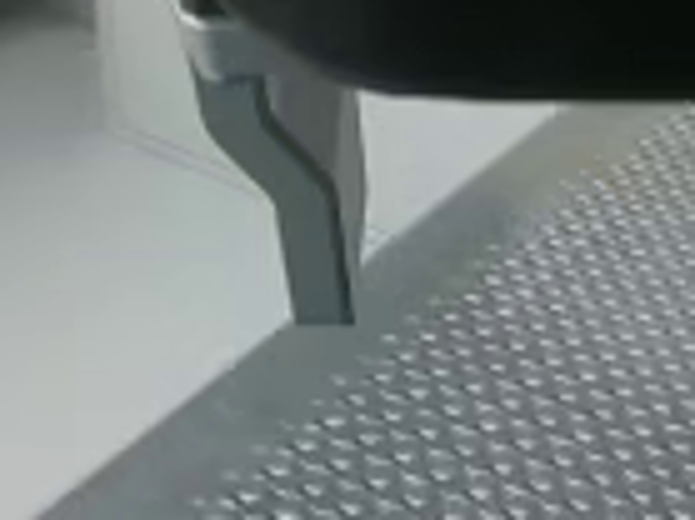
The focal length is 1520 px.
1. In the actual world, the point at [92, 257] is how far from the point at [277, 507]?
Straight line: 1.319 m.
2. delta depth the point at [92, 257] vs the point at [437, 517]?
1.288 m more distance.
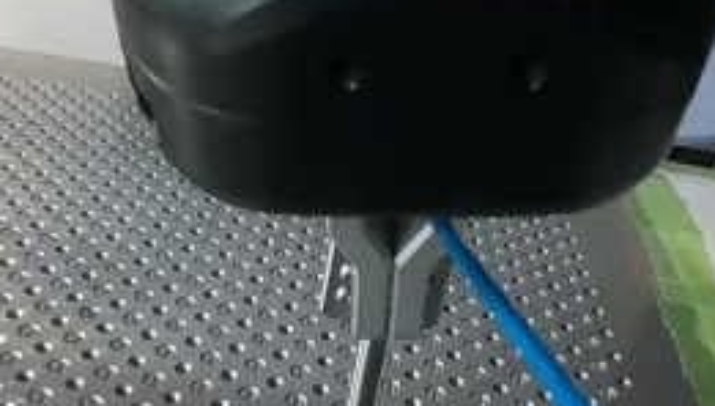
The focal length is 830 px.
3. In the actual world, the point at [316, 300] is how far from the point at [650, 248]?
Straight line: 0.230 m.
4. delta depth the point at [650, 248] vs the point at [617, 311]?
0.075 m more distance.
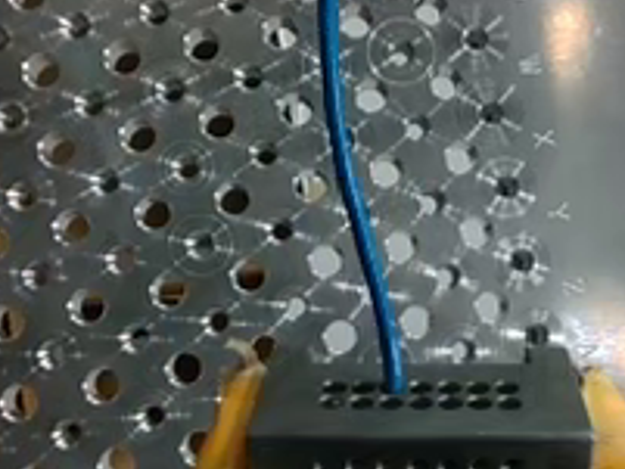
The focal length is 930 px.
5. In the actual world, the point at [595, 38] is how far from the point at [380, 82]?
Straight line: 0.059 m.
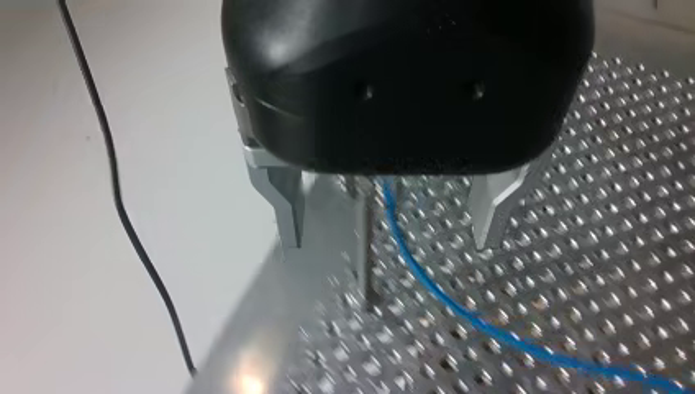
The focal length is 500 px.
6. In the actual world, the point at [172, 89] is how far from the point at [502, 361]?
Straight line: 0.339 m.
